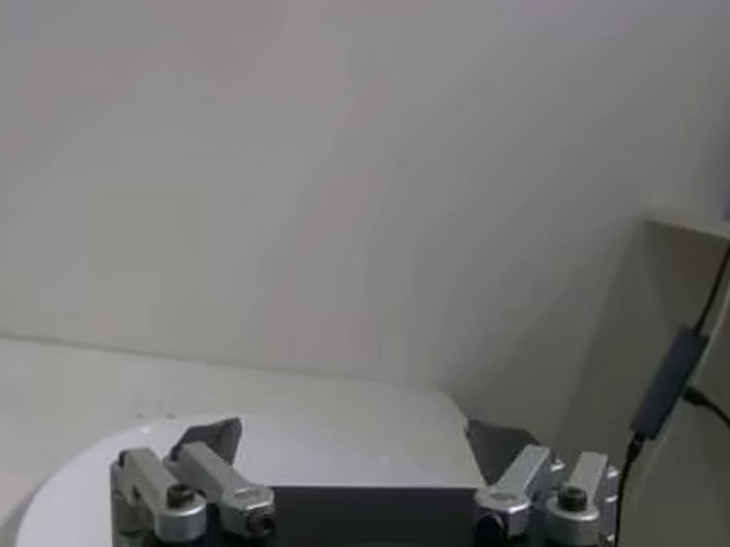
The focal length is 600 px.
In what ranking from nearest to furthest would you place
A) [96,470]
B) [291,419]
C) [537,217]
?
[96,470], [291,419], [537,217]

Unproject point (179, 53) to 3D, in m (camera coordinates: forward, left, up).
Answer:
(0.612, 0.191, 0.226)

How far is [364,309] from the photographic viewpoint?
71.0 cm

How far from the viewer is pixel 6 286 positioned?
2.059 feet

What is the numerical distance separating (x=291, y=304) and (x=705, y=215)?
20.54 inches

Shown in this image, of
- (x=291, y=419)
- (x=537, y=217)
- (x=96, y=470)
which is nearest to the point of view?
(x=96, y=470)

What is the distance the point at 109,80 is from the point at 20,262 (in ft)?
0.713

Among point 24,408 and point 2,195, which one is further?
point 2,195

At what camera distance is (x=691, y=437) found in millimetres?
819

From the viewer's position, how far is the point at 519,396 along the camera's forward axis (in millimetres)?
776

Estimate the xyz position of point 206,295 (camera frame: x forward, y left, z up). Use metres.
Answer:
(0.671, 0.180, -0.025)

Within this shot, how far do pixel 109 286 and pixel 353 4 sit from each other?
0.400 metres

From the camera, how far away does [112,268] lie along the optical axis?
25.37 inches

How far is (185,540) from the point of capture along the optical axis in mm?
137

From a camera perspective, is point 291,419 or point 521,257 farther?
point 521,257

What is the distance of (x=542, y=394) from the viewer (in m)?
0.782

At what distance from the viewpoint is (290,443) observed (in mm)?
551

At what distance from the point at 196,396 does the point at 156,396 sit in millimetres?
40

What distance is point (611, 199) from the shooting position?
0.738 meters

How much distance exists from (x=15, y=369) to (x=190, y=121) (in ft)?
1.018

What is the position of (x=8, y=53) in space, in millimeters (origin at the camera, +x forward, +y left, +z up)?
(597, 366, 226)

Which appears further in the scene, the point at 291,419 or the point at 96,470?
the point at 291,419

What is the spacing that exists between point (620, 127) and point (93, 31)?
59.0 centimetres
